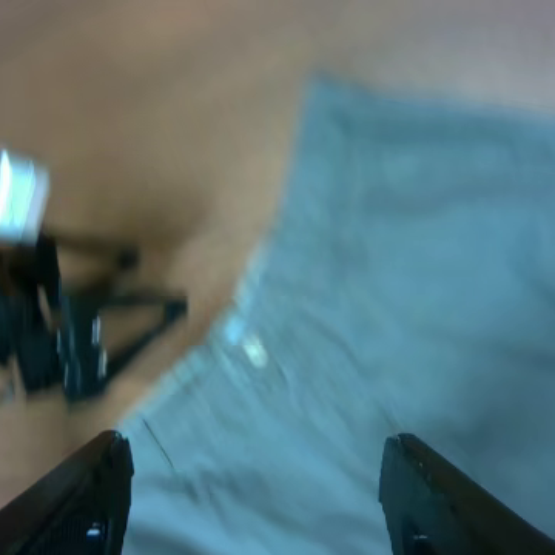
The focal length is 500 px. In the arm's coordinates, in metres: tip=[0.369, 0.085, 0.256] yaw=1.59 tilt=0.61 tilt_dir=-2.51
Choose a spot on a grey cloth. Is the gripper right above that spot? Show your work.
Grey cloth: pixel (506, 278)
Going straight down, the gripper lands at: (401, 350)
Gap right in the image: about 0.066 m
Gap up in the image: about 0.048 m
Image right, in the arm's axes = (cos(yaw), sin(yaw)) = (cos(1.59), sin(1.59)) = (-0.019, 1.000)
Image up, in the arm's axes = (-sin(yaw), cos(yaw)) = (-1.000, -0.019)
Move = gap right * image right + gap up * image up = 0.066 * (-0.019, 1.000) + 0.048 * (-1.000, -0.019) = (-0.049, 0.065) m
New position = tip + move = (0.369, 0.085) + (-0.049, 0.065) = (0.320, 0.150) m
Length of the move = sqrt((-0.049)^2 + 0.065^2) = 0.081 m
Lined up (within 0.02 m)? 0.081 >= 0.02, so no
